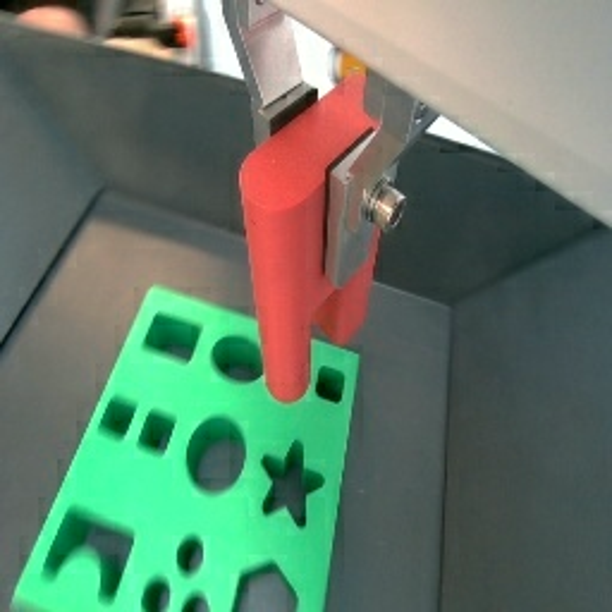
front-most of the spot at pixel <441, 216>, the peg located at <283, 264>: The peg located at <283, 264>.
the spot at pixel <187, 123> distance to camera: 17 in.
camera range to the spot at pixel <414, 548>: 14 in.
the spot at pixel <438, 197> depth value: 16 in.
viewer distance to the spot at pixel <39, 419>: 15 in.
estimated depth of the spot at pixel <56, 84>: 17 in.
